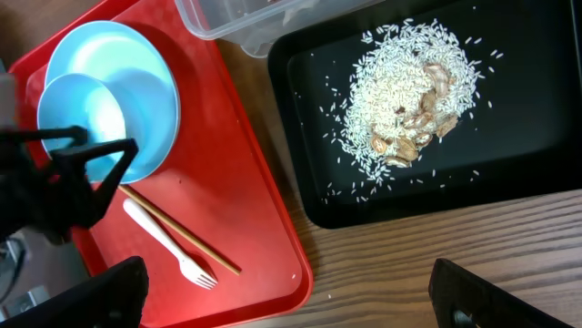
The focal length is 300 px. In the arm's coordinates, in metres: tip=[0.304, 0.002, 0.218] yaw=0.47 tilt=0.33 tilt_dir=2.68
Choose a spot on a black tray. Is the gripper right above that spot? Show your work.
Black tray: pixel (546, 137)
Going straight down, the gripper lands at: (331, 162)
Offset right in the image ≈ 0.190 m
Offset up in the image ≈ 0.031 m
Image right, in the arm's axes = (cos(yaw), sin(yaw)) = (cos(0.47), sin(0.47)) = (0.892, 0.453)
Image up, in the arm's axes = (-sin(yaw), cos(yaw)) = (-0.453, 0.892)
Move = offset right × image right + offset up × image up = 0.190 × (0.892, 0.453) + 0.031 × (-0.453, 0.892) = (0.155, 0.114) m
Goal = tip + move = (0.304, 0.002) + (0.155, 0.114) = (0.459, 0.116) m
Distance to move = √(0.155² + 0.114²) = 0.192 m
Lined up (within 0.02 m)? 0.192 ≥ 0.02, so no
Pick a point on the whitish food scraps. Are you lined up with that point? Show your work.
Whitish food scraps: pixel (400, 101)
Going straight down, the gripper lands at: (331, 162)
Offset right in the image ≈ 0.063 m
Offset up in the image ≈ 0.062 m
Image right, in the arm's axes = (cos(yaw), sin(yaw)) = (cos(0.47), sin(0.47)) = (0.892, 0.453)
Image up, in the arm's axes = (-sin(yaw), cos(yaw)) = (-0.453, 0.892)
Move = offset right × image right + offset up × image up = 0.063 × (0.892, 0.453) + 0.062 × (-0.453, 0.892) = (0.028, 0.084) m
Goal = tip + move = (0.304, 0.002) + (0.028, 0.084) = (0.332, 0.086) m
Distance to move = √(0.028² + 0.084²) = 0.089 m
Lined up (within 0.02 m)? 0.089 ≥ 0.02, so no
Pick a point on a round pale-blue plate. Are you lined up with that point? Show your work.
Round pale-blue plate: pixel (137, 64)
Going straight down, the gripper lands at: (331, 162)
Offset right in the image ≈ -0.224 m
Offset up in the image ≈ 0.105 m
Image right, in the arm's axes = (cos(yaw), sin(yaw)) = (cos(0.47), sin(0.47)) = (0.892, 0.453)
Image up, in the arm's axes = (-sin(yaw), cos(yaw)) = (-0.453, 0.892)
Move = offset right × image right + offset up × image up = -0.224 × (0.892, 0.453) + 0.105 × (-0.453, 0.892) = (-0.247, -0.008) m
Goal = tip + move = (0.304, 0.002) + (-0.247, -0.008) = (0.057, -0.006) m
Distance to move = √((-0.247)² + (-0.008)²) = 0.247 m
Lined up (within 0.02 m)? 0.247 ≥ 0.02, so no
